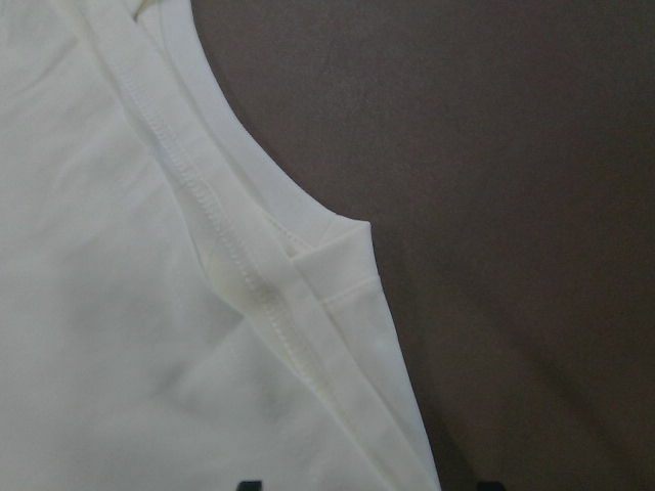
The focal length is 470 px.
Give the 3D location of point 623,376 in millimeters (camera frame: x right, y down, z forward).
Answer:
(102, 46, 163)

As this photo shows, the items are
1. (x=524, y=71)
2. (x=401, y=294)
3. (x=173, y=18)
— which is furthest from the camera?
(x=173, y=18)

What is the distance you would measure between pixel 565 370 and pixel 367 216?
9.1 cm

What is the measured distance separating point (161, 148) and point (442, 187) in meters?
0.123

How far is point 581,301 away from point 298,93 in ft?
0.472

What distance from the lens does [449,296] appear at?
0.586 feet

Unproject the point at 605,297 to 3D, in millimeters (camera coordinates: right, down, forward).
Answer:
(101, 19, 172)

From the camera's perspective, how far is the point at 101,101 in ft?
0.720

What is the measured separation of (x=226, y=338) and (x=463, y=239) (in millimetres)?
99

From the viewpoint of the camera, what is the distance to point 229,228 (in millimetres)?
195

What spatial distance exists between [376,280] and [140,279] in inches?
3.76

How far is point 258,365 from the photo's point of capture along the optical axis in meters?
0.176

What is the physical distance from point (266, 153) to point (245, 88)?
1.43 inches

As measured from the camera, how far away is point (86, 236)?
0.661 feet

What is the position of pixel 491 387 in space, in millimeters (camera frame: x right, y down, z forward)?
(58, 51, 167)

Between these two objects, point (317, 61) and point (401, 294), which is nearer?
point (401, 294)

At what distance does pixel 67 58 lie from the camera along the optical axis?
229 mm

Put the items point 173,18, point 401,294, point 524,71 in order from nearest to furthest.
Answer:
1. point 401,294
2. point 524,71
3. point 173,18

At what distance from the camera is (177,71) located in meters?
0.223

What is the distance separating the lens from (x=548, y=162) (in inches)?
7.46

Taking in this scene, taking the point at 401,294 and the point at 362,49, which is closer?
the point at 401,294

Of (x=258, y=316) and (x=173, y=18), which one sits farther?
(x=173, y=18)

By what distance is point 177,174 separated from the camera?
20.5cm
